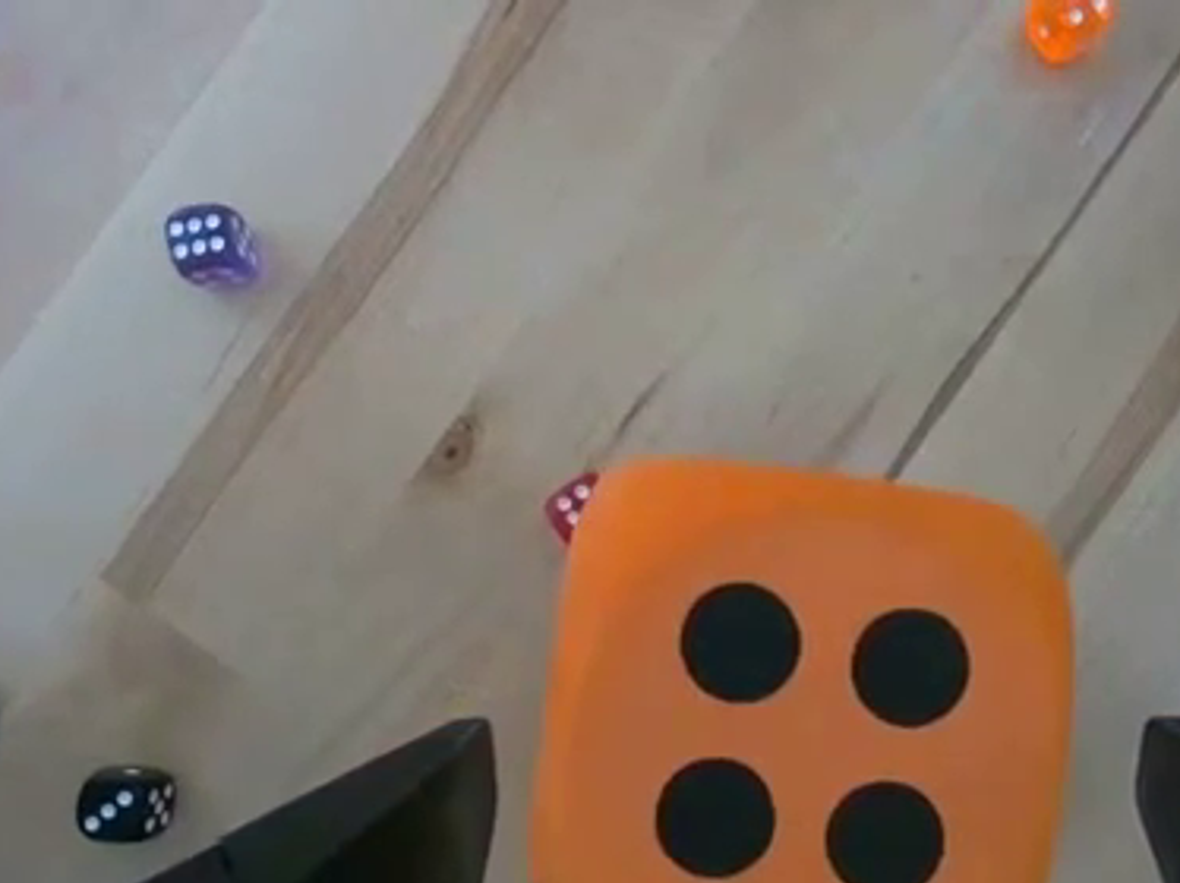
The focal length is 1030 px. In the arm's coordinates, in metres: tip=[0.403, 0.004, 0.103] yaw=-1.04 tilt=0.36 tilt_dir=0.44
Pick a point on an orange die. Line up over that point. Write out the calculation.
Orange die: pixel (799, 733)
Going straight down, the gripper lands at: (794, 710)
Gap right in the picture ≈ 0.001 m
Gap up in the picture ≈ -0.003 m
Picture right, in the arm's axes = (cos(yaw), sin(yaw)) = (cos(-1.04), sin(-1.04)) = (0.506, -0.862)
Picture up, in the arm's axes = (-sin(yaw), cos(yaw)) = (0.862, 0.506)
Move = gap right × picture right + gap up × picture up = 0.001 × (0.506, -0.862) + (-0.003) × (0.862, 0.506) = (-0.002, -0.002) m
Target = tip + move = (0.403, 0.004) + (-0.002, -0.002) = (0.401, 0.002) m
Length of the move = √((-0.002)² + (-0.002)²) = 0.003 m
Lined up before the move (within 0.02 m)? 0.003 < 0.02, so yes
